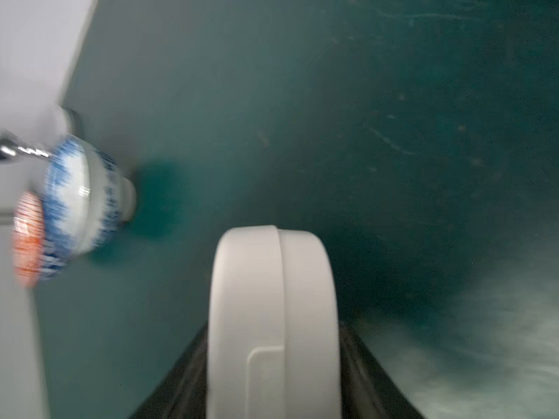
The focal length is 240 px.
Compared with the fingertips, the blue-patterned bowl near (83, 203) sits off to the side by 177 mm left.
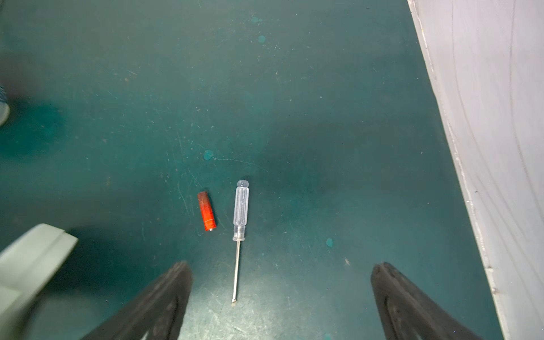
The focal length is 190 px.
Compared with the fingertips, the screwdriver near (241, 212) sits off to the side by 54 mm left.
